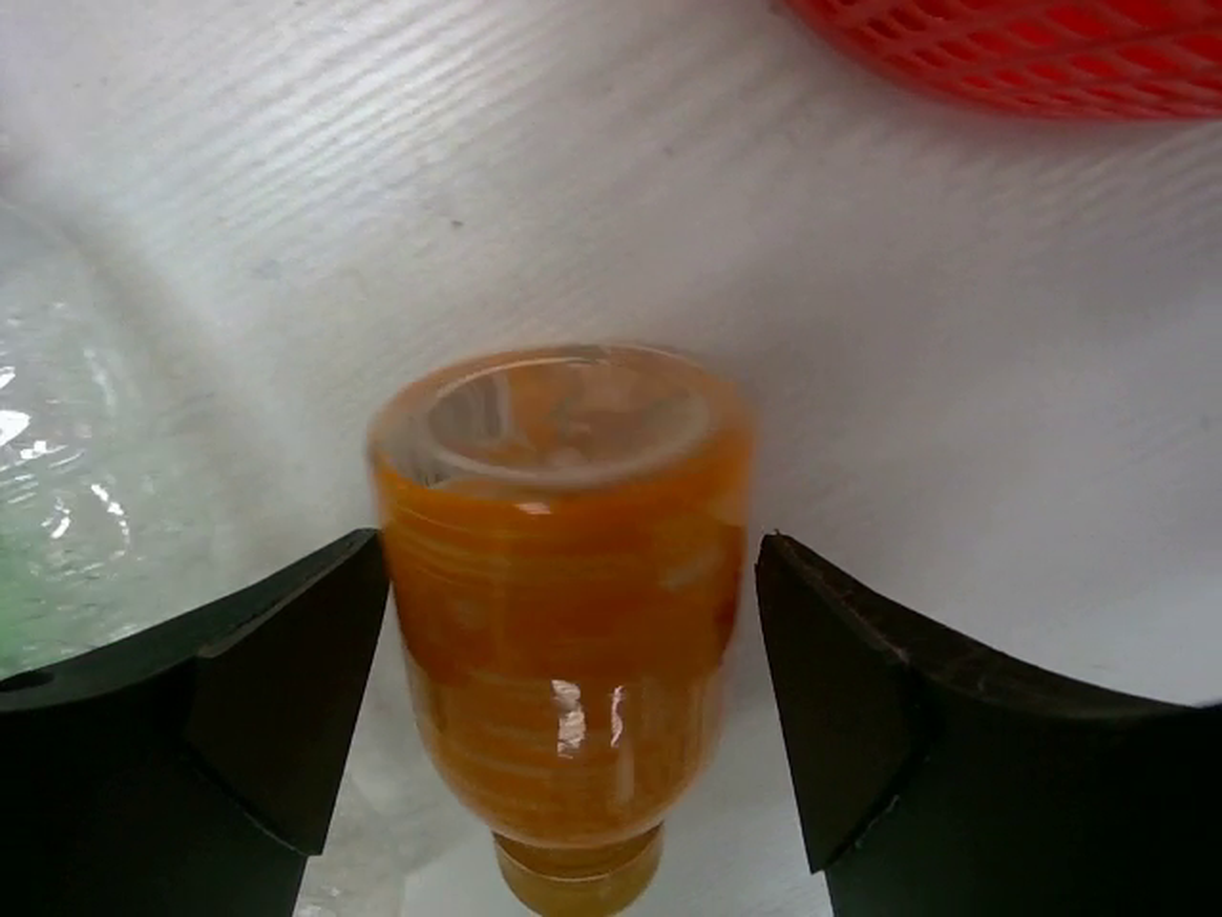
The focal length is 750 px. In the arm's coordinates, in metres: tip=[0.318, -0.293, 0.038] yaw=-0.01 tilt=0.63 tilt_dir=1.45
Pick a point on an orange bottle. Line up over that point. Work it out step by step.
Orange bottle: at (558, 612)
Where the gripper would land: (569, 550)
Error right in the picture ≈ -0.003 m
Error up in the picture ≈ 0.004 m
Picture right, in the arm's axes = (cos(yaw), sin(yaw)) = (cos(-0.01), sin(-0.01)) = (1.000, -0.010)
Picture up, in the arm's axes = (-sin(yaw), cos(yaw)) = (0.010, 1.000)
Move = error right × picture right + error up × picture up = -0.003 × (1.000, -0.010) + 0.004 × (0.010, 1.000) = (-0.003, 0.004) m
Target = tip + move = (0.318, -0.293) + (-0.003, 0.004) = (0.315, -0.289) m
Length of the move = √((-0.003)² + 0.004²) = 0.005 m
Lined up already (within 0.02 m)? 0.005 < 0.02, so yes
